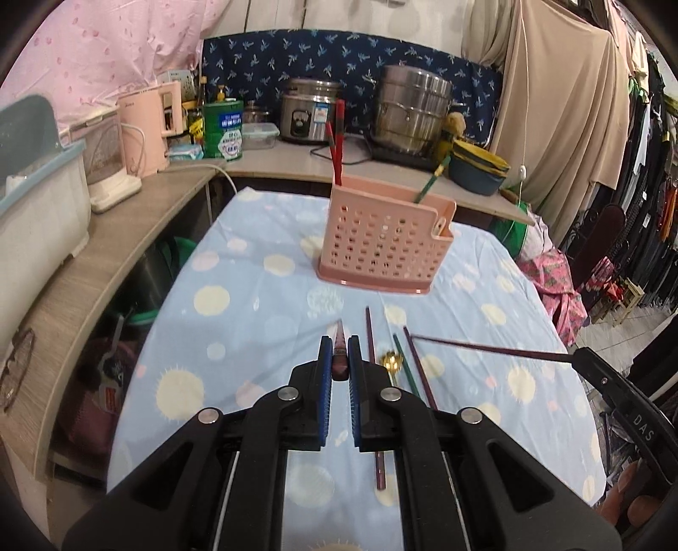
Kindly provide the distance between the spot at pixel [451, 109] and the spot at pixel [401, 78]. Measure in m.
approx. 0.386 m
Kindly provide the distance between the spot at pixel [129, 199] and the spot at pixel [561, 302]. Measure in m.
approx. 1.409 m
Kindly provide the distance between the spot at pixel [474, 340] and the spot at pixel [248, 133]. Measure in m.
approx. 0.858 m
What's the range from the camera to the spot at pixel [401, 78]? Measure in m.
approx. 0.665 m
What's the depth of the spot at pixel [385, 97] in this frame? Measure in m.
approx. 0.736 m
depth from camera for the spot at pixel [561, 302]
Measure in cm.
approx. 75.0 cm
